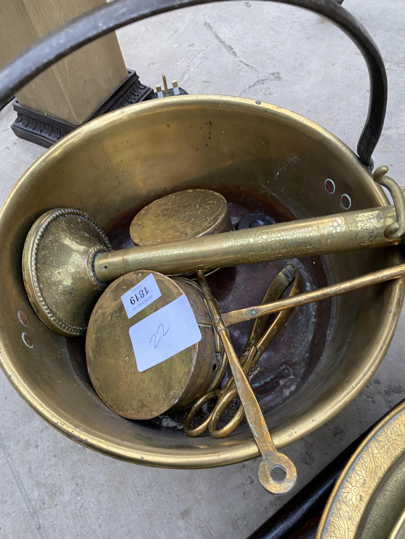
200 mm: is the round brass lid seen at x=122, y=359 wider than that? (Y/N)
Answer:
N
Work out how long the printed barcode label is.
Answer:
36 mm
